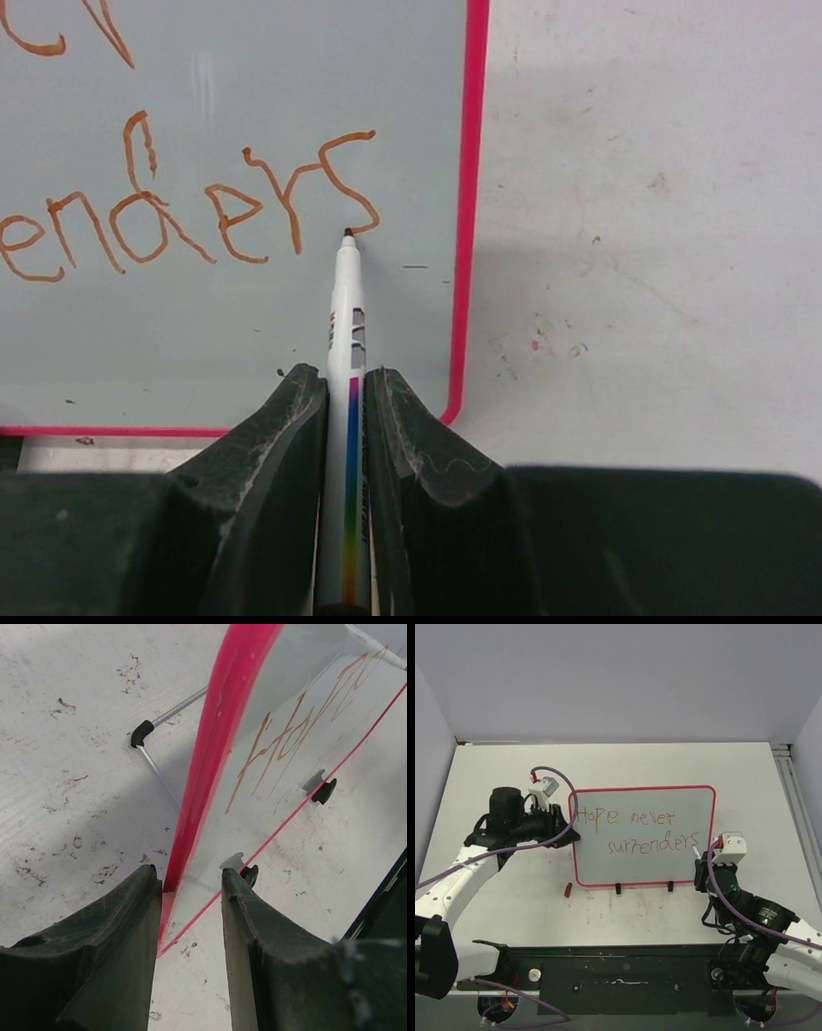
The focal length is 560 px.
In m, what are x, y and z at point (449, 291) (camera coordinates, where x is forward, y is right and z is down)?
(0.210, 0.014, -0.006)

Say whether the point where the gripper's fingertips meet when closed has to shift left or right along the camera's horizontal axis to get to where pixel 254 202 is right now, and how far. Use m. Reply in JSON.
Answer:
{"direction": "left", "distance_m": 0.036}

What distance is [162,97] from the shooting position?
0.164 metres

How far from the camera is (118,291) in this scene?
0.693ft

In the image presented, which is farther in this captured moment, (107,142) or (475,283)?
(475,283)

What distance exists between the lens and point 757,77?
1.206ft

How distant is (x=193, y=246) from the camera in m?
0.198

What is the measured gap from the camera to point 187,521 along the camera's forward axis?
3.5 centimetres

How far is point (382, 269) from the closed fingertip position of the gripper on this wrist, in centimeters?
6.5

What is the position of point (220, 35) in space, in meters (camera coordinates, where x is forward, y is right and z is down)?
(0.153, -0.054, -0.078)

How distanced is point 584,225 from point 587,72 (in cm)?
11.6

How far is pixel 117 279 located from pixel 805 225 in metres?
0.354

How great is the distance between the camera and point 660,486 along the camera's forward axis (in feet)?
0.109

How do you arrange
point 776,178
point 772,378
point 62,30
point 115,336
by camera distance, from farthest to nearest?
1. point 776,178
2. point 772,378
3. point 115,336
4. point 62,30

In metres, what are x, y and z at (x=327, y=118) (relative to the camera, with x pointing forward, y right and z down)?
(0.169, -0.026, -0.058)

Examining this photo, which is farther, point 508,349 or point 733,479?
point 508,349

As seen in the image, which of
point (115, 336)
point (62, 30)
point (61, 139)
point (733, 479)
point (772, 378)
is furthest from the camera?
point (772, 378)

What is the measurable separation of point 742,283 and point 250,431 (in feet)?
0.995

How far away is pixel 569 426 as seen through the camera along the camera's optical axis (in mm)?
285

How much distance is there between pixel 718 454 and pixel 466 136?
20.8 cm

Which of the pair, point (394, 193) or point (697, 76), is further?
point (697, 76)

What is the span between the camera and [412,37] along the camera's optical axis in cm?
15.4

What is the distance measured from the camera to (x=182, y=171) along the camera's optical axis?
180mm

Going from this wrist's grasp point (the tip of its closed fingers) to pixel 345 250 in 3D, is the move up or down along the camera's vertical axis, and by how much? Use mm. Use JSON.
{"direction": "up", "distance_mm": 38}

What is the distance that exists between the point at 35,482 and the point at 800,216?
386 mm

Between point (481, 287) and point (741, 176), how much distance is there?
166mm

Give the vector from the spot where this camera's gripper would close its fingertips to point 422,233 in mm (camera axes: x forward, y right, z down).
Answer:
(46, 22, -44)
